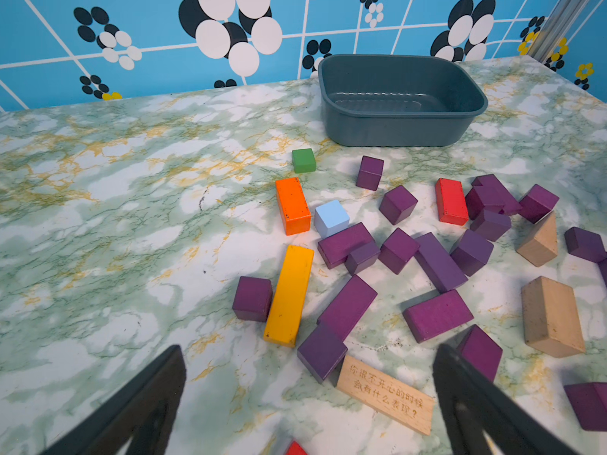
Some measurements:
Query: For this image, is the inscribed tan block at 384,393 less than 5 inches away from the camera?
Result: no
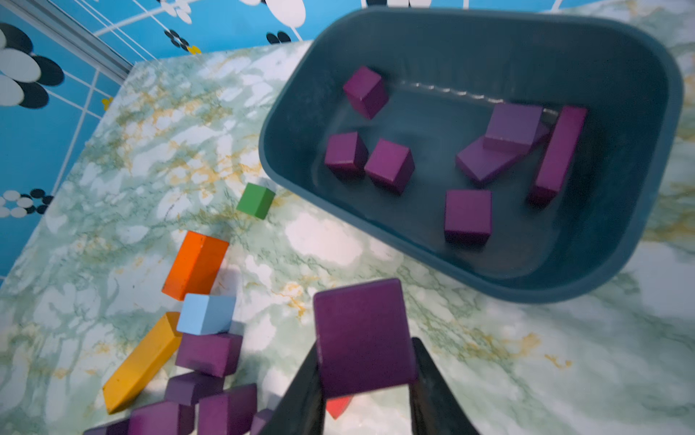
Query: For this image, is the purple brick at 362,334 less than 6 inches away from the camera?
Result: yes
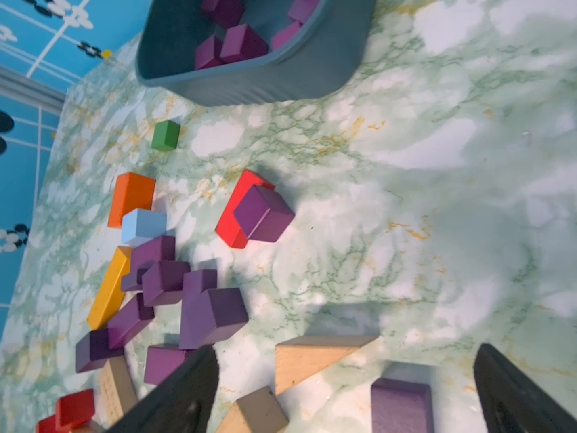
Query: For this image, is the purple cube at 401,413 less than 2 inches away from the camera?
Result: no
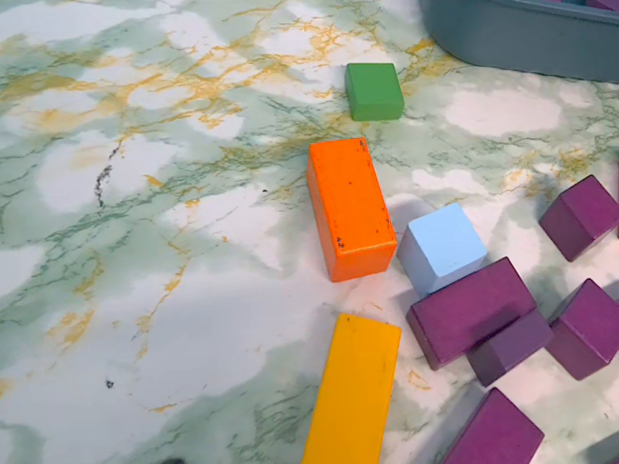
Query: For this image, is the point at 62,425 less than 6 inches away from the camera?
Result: no
